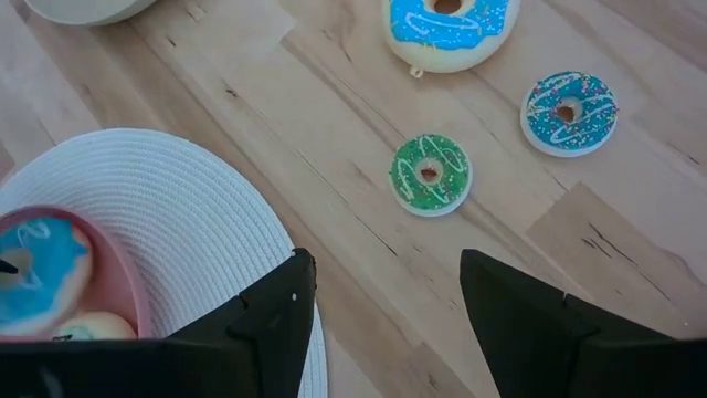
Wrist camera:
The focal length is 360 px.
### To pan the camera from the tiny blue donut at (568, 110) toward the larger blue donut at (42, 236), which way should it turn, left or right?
left

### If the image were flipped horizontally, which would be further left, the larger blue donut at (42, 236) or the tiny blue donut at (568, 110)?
the tiny blue donut

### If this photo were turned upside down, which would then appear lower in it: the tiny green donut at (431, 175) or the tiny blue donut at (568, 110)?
the tiny blue donut

